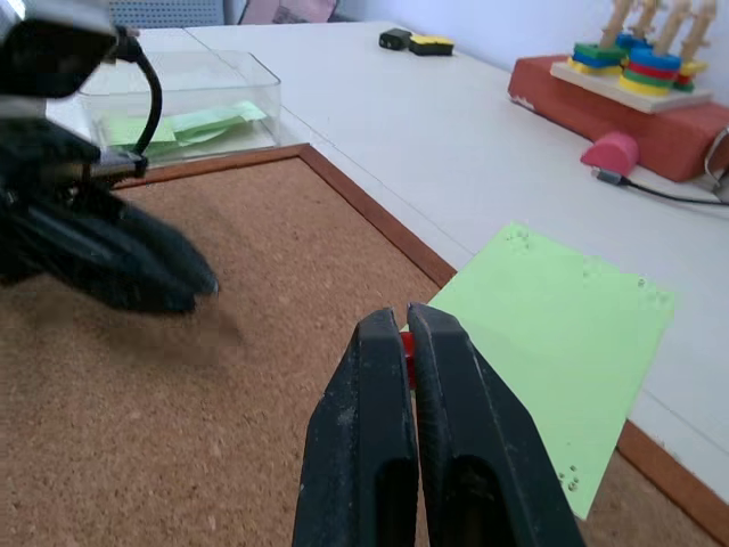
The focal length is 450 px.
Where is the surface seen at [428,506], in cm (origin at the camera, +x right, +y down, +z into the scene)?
(1.1, 3.5, 6.6)

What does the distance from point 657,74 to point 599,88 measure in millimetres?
54

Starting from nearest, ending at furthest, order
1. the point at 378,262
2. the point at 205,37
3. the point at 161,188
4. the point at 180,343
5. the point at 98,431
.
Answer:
the point at 98,431 → the point at 180,343 → the point at 378,262 → the point at 161,188 → the point at 205,37

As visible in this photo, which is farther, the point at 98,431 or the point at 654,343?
the point at 98,431

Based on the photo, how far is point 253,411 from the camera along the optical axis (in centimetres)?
17.9

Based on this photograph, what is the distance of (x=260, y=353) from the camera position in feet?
0.66

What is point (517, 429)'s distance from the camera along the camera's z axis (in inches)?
2.49

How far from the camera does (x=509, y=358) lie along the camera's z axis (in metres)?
0.12

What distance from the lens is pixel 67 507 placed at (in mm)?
145

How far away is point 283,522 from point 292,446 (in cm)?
2.8

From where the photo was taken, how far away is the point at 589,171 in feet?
1.50

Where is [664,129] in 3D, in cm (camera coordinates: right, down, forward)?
(31.7, -15.0, 45.4)

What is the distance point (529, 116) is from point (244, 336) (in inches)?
19.75

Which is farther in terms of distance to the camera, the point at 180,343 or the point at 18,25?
the point at 180,343

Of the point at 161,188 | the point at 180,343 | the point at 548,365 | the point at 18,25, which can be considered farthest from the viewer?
the point at 161,188

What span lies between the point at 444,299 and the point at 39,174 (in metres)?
0.15

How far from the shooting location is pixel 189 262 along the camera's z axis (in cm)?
17.0

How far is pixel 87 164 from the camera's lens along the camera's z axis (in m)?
0.18

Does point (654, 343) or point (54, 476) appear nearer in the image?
point (654, 343)

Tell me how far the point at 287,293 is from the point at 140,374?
8.0 centimetres

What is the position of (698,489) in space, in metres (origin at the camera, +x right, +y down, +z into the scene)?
(0.135, 0.085, 0.175)

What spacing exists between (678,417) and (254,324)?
0.22 m

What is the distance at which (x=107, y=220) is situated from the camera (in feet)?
0.58
